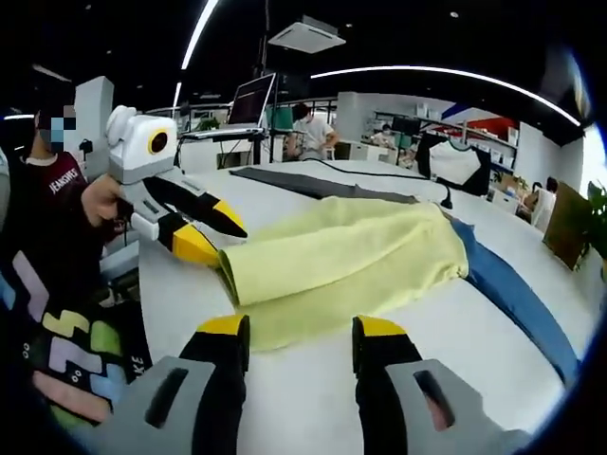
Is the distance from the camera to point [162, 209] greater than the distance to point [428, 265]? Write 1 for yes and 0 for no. 0
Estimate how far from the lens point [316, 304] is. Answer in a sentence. I'd estimate 140mm.
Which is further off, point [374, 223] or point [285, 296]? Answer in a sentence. I'd go with point [374, 223].
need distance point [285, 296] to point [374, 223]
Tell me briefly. Roughly 158mm.
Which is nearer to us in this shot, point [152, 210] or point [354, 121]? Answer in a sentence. It looks like point [152, 210] is nearer.
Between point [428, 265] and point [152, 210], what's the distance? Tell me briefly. 274mm
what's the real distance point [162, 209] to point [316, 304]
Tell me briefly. 147mm
